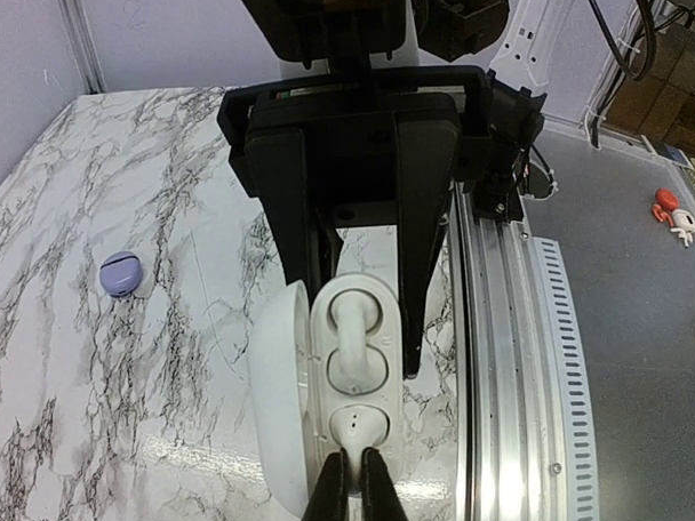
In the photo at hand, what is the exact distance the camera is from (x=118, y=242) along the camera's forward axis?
40.1cm

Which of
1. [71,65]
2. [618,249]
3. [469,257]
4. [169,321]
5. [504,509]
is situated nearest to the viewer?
[504,509]

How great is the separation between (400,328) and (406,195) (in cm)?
3.8

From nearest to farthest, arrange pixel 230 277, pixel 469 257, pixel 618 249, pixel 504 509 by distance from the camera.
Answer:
pixel 504 509 < pixel 230 277 < pixel 469 257 < pixel 618 249

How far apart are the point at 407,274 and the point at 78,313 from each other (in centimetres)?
38.9

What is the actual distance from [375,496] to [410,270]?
6.1cm

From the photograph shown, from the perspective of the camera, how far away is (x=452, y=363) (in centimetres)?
33.8

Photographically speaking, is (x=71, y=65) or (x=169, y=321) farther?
(x=71, y=65)

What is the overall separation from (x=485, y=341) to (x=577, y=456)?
0.151 metres

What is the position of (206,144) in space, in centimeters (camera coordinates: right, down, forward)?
(-20.2, -16.6, 51.2)

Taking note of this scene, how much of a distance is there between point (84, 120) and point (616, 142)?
1019mm

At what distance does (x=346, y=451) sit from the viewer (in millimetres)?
91

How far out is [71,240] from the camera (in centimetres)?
39.9

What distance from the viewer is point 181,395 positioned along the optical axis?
30.6cm

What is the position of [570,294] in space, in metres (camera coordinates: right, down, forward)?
(0.261, 0.038, 0.398)

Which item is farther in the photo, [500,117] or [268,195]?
[500,117]

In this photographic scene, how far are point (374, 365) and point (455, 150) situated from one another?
0.067m

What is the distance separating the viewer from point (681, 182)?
582 millimetres

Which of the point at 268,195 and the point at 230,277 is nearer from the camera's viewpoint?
the point at 268,195

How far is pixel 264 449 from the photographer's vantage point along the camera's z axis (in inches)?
3.36

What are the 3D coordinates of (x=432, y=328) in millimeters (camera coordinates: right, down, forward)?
(81, 65, 360)

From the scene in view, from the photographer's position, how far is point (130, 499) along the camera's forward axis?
0.807ft

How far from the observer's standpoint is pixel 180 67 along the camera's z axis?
647mm
